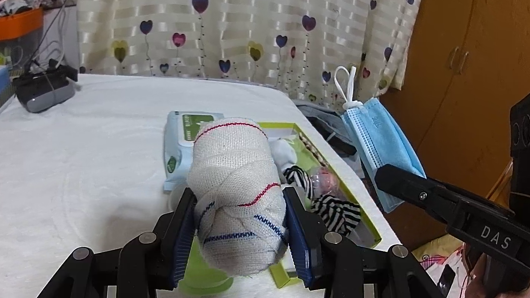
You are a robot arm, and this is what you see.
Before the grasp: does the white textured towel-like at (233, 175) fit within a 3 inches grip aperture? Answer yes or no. Yes
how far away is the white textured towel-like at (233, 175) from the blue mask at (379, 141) Approx. 4.6 inches
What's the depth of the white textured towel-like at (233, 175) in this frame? Approx. 3.8 inches
